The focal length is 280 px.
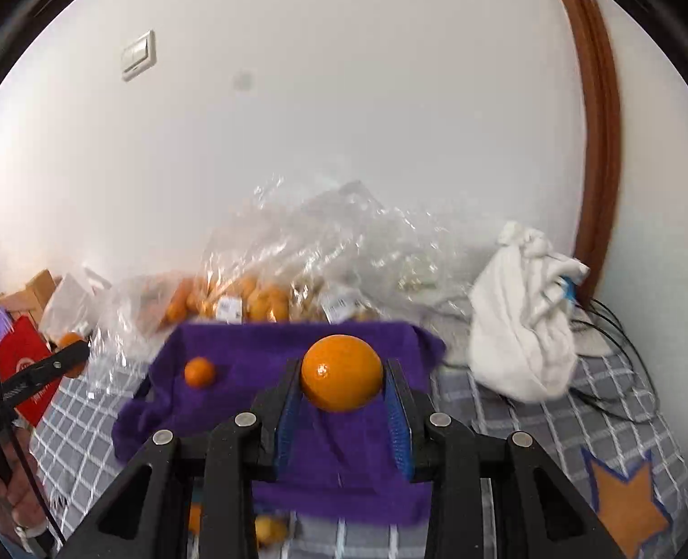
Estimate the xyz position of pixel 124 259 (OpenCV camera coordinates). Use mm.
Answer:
(-523, -57, 510)

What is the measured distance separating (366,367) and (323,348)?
0.019 meters

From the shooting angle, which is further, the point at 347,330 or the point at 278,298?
the point at 278,298

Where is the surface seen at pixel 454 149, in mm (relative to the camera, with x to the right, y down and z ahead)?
(168, -201, 370)

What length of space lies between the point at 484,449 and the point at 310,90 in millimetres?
443

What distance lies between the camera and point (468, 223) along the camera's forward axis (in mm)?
422

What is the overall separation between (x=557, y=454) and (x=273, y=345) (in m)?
0.352

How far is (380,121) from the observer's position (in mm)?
362

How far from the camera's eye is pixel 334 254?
40.0cm

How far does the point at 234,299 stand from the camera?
0.410 m

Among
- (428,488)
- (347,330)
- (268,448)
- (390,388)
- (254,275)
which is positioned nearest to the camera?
(268,448)

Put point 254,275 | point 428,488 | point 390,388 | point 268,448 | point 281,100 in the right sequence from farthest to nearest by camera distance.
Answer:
point 254,275, point 281,100, point 428,488, point 390,388, point 268,448

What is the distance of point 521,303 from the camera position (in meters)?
0.242

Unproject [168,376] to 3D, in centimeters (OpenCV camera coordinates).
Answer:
(-23.4, 12.5, 29.9)

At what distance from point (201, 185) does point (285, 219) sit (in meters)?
0.176

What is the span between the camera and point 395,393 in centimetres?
9.0

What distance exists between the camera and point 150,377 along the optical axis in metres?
0.276

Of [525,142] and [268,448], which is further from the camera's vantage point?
[525,142]

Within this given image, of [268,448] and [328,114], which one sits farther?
[328,114]

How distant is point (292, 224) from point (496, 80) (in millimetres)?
407

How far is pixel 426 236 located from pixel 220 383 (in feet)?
1.075

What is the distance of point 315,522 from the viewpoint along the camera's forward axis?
0.164 metres

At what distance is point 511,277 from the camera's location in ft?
0.873
